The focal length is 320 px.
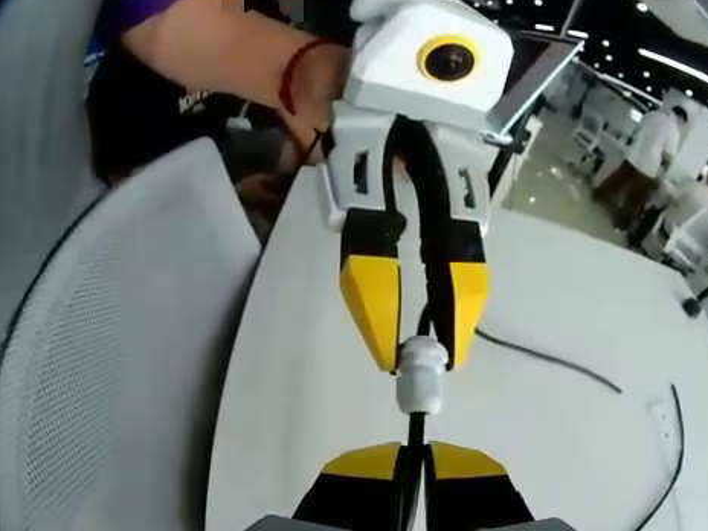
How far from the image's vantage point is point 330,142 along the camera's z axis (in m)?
0.15

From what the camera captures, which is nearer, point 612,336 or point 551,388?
point 551,388

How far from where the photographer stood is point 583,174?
11.513 feet

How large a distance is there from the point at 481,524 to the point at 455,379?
0.28 meters

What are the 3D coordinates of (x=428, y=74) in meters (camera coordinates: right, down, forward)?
(0.031, -0.090, 0.130)

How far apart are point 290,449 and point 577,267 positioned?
0.58 metres

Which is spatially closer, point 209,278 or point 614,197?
point 209,278

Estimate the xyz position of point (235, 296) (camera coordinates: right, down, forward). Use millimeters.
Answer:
(-140, 35, 365)

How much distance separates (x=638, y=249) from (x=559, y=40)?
9.082 ft

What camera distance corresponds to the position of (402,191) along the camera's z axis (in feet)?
1.89

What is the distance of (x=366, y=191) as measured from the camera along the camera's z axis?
14.3cm

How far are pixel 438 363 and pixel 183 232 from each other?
276 millimetres

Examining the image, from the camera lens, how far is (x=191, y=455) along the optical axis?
0.766ft

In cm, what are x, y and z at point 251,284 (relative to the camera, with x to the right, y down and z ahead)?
(-13.0, 2.2, 39.3)

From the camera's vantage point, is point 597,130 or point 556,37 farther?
point 597,130

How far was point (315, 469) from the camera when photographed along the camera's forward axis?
0.770 feet

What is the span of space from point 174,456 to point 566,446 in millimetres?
403

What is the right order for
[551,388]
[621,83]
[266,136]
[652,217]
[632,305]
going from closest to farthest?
[551,388] < [632,305] < [266,136] < [652,217] < [621,83]

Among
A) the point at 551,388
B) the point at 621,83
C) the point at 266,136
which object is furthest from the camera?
the point at 621,83

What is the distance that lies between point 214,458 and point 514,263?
49.8 centimetres

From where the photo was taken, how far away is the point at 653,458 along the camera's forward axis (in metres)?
0.24

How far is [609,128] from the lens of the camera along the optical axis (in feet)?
11.01

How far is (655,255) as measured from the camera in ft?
5.89
